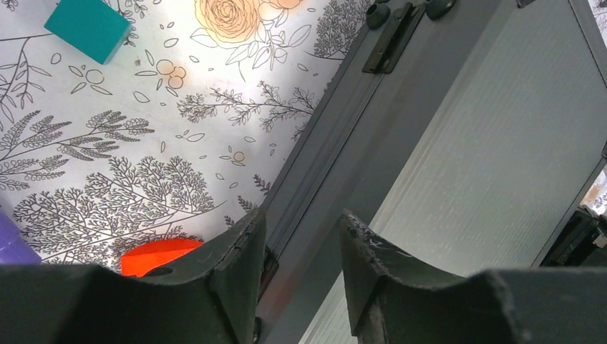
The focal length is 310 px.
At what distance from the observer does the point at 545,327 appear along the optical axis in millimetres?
30

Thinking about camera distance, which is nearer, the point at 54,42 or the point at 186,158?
the point at 54,42

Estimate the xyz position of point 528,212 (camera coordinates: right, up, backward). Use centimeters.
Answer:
(15.8, -2.6, -21.5)

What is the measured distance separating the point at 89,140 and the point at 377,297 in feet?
0.605

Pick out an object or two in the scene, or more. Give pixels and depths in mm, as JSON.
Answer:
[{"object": "teal block", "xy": [89, 27], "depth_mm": 140}, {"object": "orange-red block", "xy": [157, 256], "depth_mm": 198}, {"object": "small black metal fitting", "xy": [390, 35], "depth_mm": 179}]

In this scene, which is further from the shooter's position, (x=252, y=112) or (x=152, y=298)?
(x=252, y=112)

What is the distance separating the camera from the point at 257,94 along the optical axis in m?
0.208

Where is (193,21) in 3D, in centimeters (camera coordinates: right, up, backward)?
(-6.5, 9.0, -17.9)

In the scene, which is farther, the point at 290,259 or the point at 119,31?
the point at 290,259

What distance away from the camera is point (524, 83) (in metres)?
0.167

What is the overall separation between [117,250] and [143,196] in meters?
0.042

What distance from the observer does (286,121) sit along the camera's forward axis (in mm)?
223

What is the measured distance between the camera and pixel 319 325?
0.517ft

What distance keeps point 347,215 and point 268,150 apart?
11.1 cm

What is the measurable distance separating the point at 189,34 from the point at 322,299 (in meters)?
0.166

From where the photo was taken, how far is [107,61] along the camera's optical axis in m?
0.151

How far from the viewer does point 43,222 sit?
179 millimetres

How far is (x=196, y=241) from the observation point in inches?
8.58
